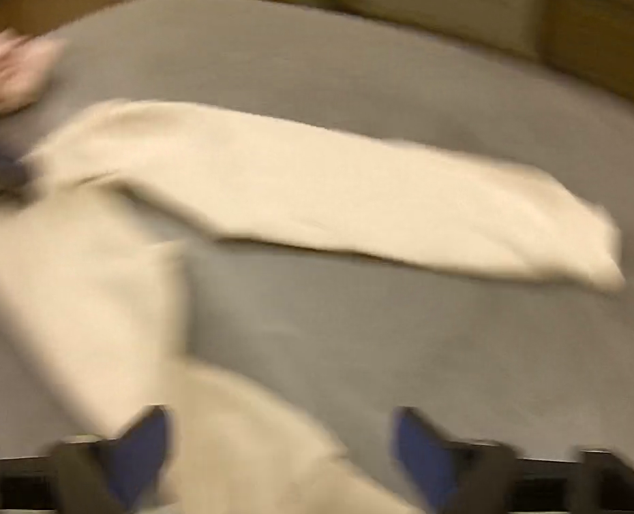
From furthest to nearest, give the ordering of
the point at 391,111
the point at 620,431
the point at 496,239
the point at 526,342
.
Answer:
the point at 391,111, the point at 496,239, the point at 526,342, the point at 620,431

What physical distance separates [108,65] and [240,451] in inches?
20.08

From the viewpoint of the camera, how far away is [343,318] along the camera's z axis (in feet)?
0.83

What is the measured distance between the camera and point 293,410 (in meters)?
0.22

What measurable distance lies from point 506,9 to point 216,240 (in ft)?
4.16

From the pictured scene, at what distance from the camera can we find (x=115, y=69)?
0.52 metres

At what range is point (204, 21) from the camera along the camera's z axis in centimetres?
62.5

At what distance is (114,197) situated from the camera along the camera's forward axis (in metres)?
0.33

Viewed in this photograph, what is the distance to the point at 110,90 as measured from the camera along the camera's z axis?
47.8cm

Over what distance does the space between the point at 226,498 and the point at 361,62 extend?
431 mm

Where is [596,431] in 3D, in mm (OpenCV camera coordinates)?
(132, 77, 201)

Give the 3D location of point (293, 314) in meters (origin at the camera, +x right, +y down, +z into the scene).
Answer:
(-0.012, 0.029, 0.256)

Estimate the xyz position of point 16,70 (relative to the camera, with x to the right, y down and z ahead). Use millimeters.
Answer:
(-311, -207, 444)

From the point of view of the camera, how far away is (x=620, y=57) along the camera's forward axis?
1032 mm

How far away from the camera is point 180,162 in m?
0.34

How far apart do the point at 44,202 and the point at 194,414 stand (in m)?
0.20

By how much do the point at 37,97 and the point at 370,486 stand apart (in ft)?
1.74

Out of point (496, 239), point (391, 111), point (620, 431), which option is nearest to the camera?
point (620, 431)

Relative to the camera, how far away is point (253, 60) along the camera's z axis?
0.50 meters

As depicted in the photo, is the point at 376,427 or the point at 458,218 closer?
the point at 376,427

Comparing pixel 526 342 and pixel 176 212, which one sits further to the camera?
pixel 176 212

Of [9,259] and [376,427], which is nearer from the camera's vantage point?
[376,427]

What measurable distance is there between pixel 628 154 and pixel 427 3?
1197mm
